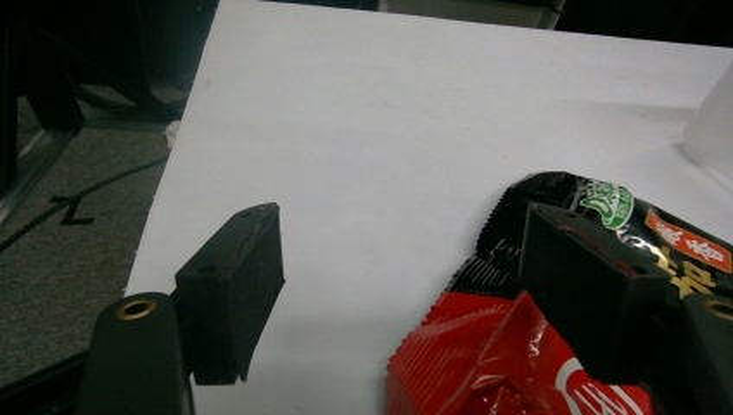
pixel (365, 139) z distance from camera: 0.22 m.
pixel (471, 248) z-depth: 0.17 m.
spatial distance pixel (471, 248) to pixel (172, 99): 1.43 m.
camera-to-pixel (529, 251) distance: 0.09 m.
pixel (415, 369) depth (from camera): 0.10 m.
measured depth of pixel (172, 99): 1.32 m.
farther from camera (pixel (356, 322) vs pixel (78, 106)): Pixel (78, 106).
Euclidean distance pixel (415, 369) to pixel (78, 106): 1.34 m.
